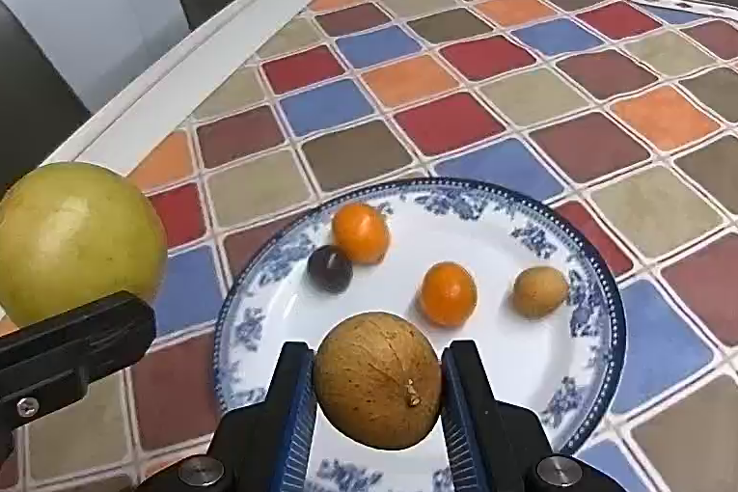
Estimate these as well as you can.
Comparing the blue-patterned white plate and the small brown kiwi-like fruit at pixel (x=376, y=369), the more distant object is the blue-patterned white plate.
The camera's distance to the yellow-green fruit at pixel (x=70, y=233) comes out to 0.12m.
